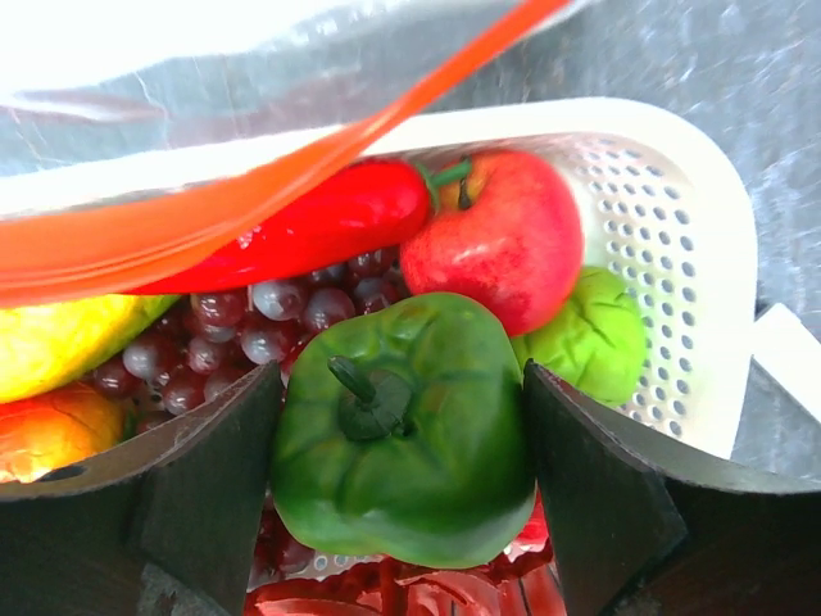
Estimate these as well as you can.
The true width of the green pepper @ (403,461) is 0.065 meters.
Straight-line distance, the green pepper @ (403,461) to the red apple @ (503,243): 0.095 meters.
